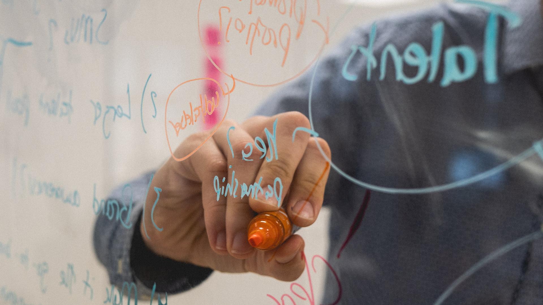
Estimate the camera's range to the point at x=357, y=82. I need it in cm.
23.9 centimeters
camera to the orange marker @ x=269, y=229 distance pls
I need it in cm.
25.0 centimeters
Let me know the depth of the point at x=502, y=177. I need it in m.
0.208 meters
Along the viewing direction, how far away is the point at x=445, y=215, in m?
0.220 meters
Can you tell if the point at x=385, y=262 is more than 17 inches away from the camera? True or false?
false
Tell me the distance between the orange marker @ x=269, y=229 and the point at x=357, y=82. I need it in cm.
8.1 centimeters
